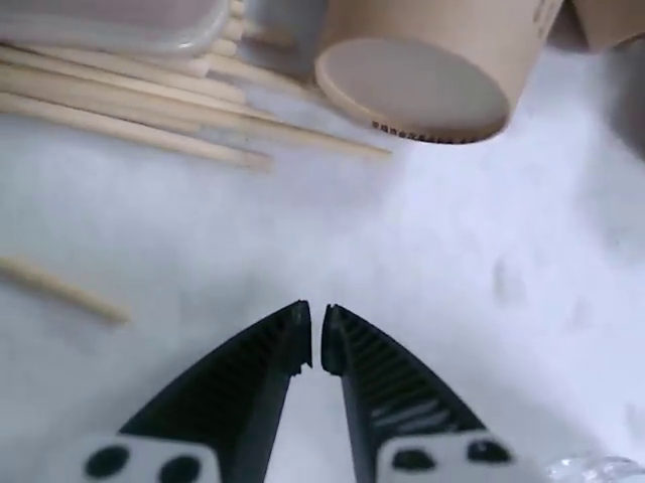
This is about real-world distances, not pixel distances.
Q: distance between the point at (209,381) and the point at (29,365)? 6.0 centimetres.
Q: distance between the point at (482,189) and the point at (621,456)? 11.2 centimetres.
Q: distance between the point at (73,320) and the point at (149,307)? 2.0 centimetres.
